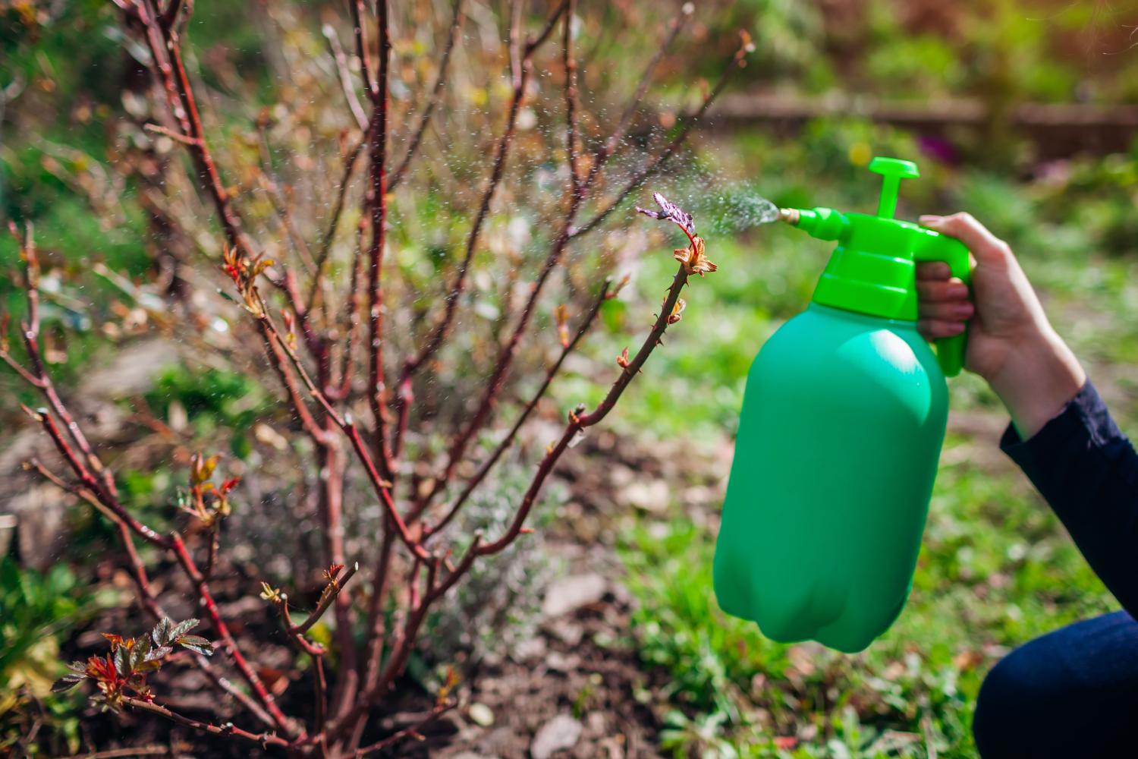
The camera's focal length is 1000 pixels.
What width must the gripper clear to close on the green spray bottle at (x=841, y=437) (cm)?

12.0 centimetres.

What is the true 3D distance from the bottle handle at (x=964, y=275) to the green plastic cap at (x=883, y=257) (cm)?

10.0 centimetres.

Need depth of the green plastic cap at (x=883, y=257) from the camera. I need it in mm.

600 millimetres.

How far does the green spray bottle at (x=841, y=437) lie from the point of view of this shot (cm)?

58.5 centimetres.

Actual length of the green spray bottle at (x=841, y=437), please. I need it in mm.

294 millimetres.

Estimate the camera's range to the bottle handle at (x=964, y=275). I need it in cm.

66.6 centimetres.

